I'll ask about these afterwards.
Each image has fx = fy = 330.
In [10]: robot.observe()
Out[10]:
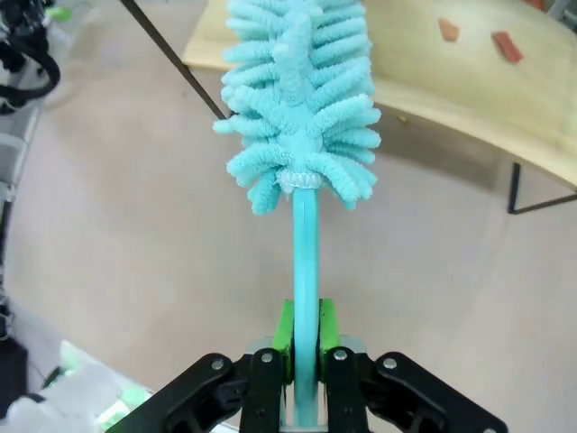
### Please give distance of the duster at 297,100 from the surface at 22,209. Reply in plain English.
Measured in 3D, the distance from the duster at 297,100 to the surface at 22,209 is 60.7 cm.

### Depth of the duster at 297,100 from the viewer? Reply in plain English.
From the viewpoint of this photo, the duster at 297,100 is 10.8 cm away.

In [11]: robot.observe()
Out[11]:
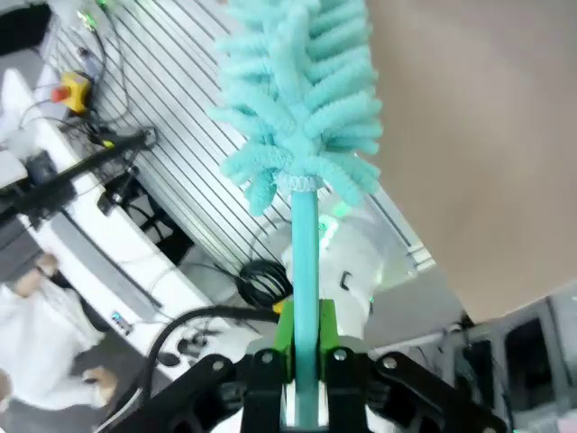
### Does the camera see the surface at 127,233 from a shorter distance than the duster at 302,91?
Nope

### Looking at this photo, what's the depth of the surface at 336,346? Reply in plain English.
Relative to the camera, the surface at 336,346 sits at a depth of 10.6 cm.

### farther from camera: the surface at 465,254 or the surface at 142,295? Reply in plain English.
From the camera's viewpoint, the farther of the surface at 465,254 and the surface at 142,295 is the surface at 142,295.

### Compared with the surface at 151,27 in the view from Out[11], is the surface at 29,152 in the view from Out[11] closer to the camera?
Nope

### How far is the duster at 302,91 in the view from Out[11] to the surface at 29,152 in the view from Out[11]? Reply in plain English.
The straight-line distance between the duster at 302,91 in the view from Out[11] and the surface at 29,152 in the view from Out[11] is 94.2 cm.

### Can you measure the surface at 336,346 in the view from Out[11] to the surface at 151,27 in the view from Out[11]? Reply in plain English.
From the surface at 336,346 in the view from Out[11] to the surface at 151,27 in the view from Out[11] it is 66.2 cm.

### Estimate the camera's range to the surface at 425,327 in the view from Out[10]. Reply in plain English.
The surface at 425,327 in the view from Out[10] sits 37.2 cm from the camera.

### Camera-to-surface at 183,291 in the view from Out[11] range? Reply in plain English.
The surface at 183,291 in the view from Out[11] is at a depth of 73.5 cm.

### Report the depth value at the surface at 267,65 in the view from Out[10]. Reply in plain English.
Along the camera's viewing axis, the surface at 267,65 in the view from Out[10] is 11.1 cm out.

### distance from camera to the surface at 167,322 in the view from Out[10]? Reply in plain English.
The distance from the camera to the surface at 167,322 in the view from Out[10] is 41.4 cm.

